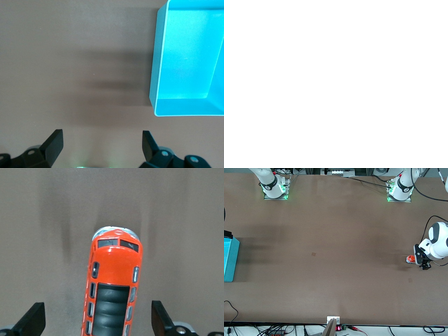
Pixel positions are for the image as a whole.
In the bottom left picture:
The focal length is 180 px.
1. wrist view, fingers at the bus located at 111,292, up or down?
up
2. Compared with the jaws, is the bus located at 111,292 on the left or the right?
right
